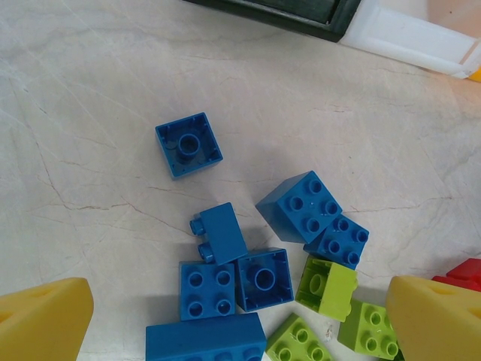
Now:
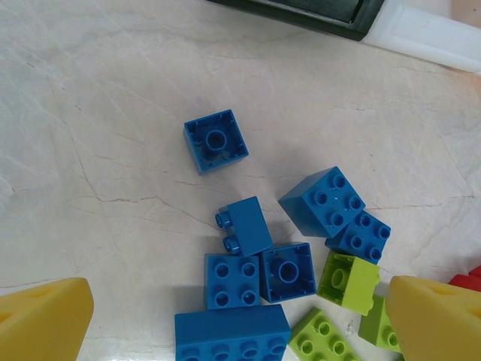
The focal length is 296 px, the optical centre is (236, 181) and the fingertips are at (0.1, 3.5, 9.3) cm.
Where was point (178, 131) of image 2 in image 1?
[151, 135]
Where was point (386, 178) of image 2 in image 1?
[365, 181]
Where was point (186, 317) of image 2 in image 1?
[158, 329]
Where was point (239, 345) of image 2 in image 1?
[213, 357]
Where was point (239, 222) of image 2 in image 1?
[212, 230]
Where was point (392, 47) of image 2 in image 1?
[369, 49]
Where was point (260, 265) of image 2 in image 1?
[235, 272]
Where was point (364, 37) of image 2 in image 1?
[341, 39]
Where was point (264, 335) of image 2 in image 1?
[240, 346]
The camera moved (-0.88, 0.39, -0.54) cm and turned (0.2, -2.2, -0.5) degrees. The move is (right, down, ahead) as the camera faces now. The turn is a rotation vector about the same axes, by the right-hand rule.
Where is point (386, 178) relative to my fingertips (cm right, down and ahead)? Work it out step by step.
Match in image 1: (365, 181)
Lens distortion: small
With the camera's turn undone = (365, 181) rotated by (-0.2, 2.2, 0.5) degrees = (379, 183)
Disparity in x = 379 − 386 = -7 px, too small to triangulate
Depth ≈ 23.4 cm
Right of the camera = (x − centre x) × depth ÷ focal length = (386 − 236) × 23.4 ÷ 296 = 11.9 cm
Down from the camera = (y − centre y) × depth ÷ focal length = (178 − 181) × 23.4 ÷ 296 = -0.2 cm
From the fingertips = (right, down, depth) − fingertips = (11.9, -0.2, 23.4) − (0.1, 3.5, 9.3) = (11.8, -3.7, 14.1) cm
Between the fingers? no
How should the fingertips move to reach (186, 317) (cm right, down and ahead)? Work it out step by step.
Match in image 1: (158, 329)
Lens distortion: small
With the camera's turn undone = (158, 329) rotated by (-0.2, 2.2, 0.5) degrees = (169, 328)
Disparity in x = 169 − 186 = -17 px
Pixels from centre = 169 − 236 = -67 px
Depth = (focal length × move right − pixels from centre × move ahead) ÷ disparity = (296 × (-0.88) − (-67) × (-0.54)) ÷ (-17) = (-260.48 − 36.18) ÷ (-17) = -296.66 ÷ (-17) = 17.5 cm
Right of the camera = (x − centre x) × depth ÷ focal length = (186 − 236) × 17.5 ÷ 296 = -3.0 cm
Down from the camera = (y − centre y) × depth ÷ focal length = (317 − 181) × 17.5 ÷ 296 = 8.0 cm
From the fingertips = (right, down, depth) − fingertips = (-3.0, 8.0, 17.5) − (0.1, 3.5, 9.3) = (-3.1, 4.5, 8.2) cm
Between the fingers? no
